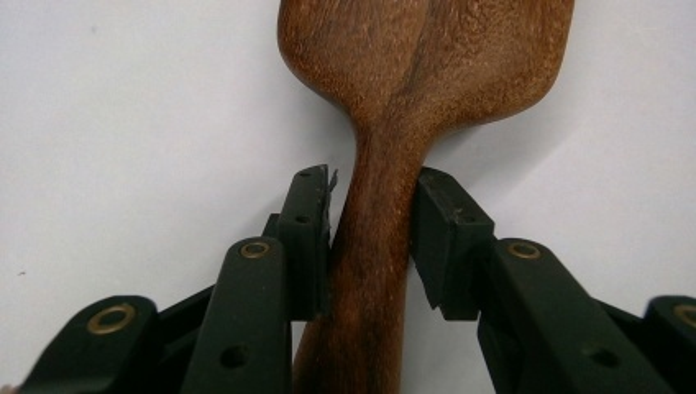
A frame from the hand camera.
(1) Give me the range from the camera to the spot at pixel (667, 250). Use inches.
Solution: 4.3 in
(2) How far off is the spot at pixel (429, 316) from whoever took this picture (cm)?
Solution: 10.9 cm
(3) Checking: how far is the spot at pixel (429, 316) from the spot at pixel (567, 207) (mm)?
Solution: 58 mm
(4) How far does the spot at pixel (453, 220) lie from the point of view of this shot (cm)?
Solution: 7.3 cm
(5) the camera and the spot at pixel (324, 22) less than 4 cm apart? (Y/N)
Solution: N
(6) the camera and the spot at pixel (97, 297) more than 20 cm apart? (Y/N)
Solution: N
